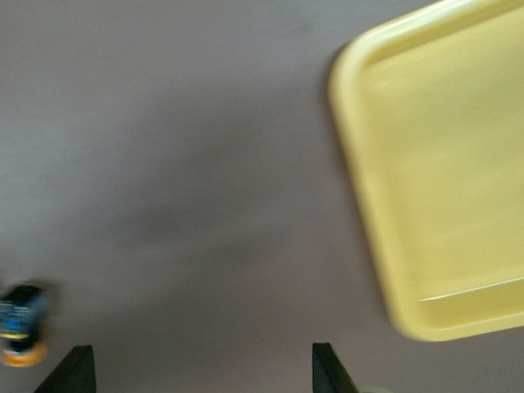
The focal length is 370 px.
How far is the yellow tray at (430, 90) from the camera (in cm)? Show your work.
Real span ≈ 26.1 cm
Edges: (430, 6), (430, 339)
Apparent span = 339 − 6 = 333 px
Depth = focal length × real span ÷ apparent span = 370 × 26.1 ÷ 333 = 29.0 cm
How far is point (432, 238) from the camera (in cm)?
31.8
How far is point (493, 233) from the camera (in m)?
0.310
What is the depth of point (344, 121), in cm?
26.8
